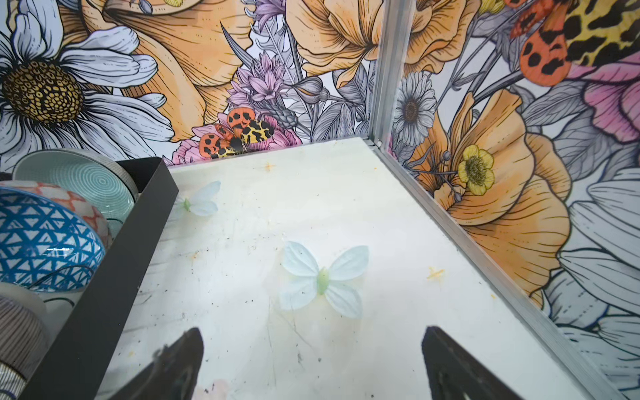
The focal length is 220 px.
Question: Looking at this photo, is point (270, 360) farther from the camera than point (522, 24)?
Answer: No

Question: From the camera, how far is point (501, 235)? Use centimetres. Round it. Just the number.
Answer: 29

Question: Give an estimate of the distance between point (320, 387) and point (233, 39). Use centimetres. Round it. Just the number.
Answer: 45

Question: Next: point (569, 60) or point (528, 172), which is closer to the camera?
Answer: point (569, 60)

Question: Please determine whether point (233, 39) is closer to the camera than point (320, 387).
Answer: No

